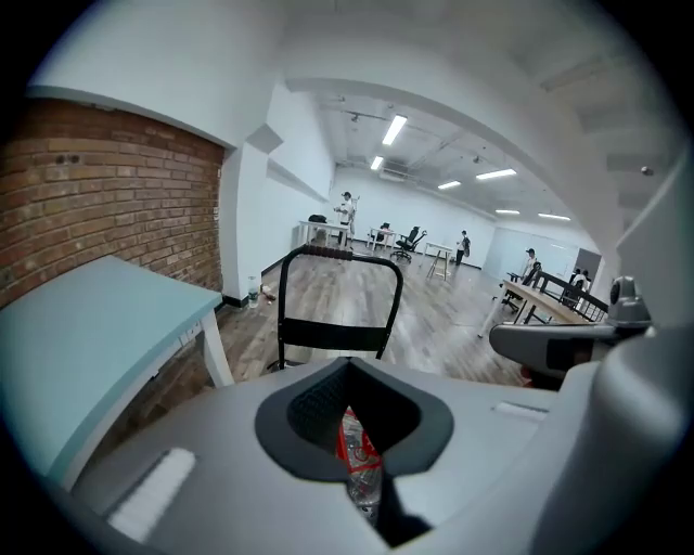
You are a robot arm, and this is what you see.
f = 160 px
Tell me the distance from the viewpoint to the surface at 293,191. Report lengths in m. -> Approximately 2.586 meters.
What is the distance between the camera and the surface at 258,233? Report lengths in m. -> Approximately 1.479 meters.
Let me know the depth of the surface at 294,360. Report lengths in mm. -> Approximately 1017 millimeters.
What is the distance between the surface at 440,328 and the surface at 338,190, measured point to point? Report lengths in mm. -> Approximately 5517 millimeters.
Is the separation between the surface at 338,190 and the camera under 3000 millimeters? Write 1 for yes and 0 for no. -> 0
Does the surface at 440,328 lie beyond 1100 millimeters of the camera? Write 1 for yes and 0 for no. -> 1
